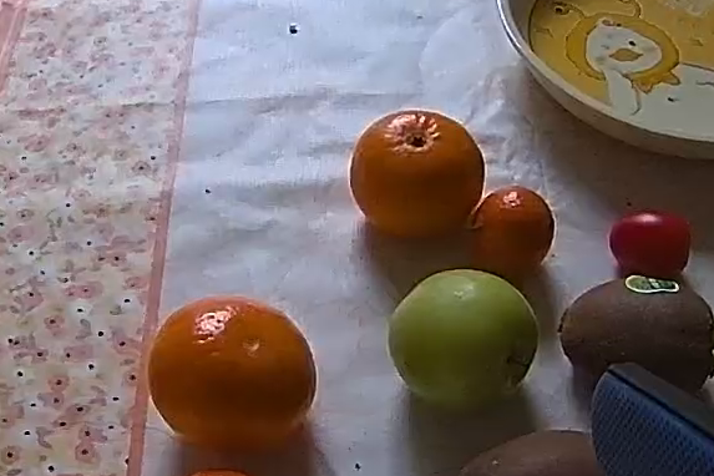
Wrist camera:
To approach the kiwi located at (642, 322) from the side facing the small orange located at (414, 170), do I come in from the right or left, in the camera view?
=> left
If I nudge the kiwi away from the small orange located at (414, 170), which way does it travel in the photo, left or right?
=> right
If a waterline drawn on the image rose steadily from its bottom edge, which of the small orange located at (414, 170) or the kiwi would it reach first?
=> the kiwi
